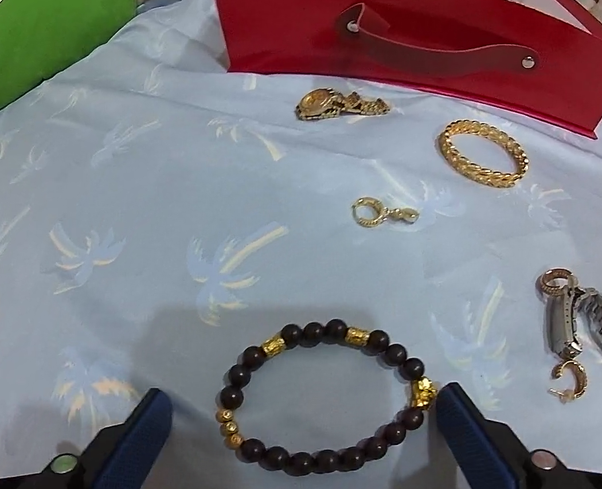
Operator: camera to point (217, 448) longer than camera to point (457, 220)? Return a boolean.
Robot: False
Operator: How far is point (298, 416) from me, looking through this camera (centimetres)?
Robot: About 10.8 cm from the camera.
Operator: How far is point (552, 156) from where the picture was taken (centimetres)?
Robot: 20.1 cm, roughly.
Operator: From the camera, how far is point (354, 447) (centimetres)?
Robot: 10.0 cm, roughly.
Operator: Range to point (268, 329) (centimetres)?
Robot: It's roughly 12.8 cm from the lens.
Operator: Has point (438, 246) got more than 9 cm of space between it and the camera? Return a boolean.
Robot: True
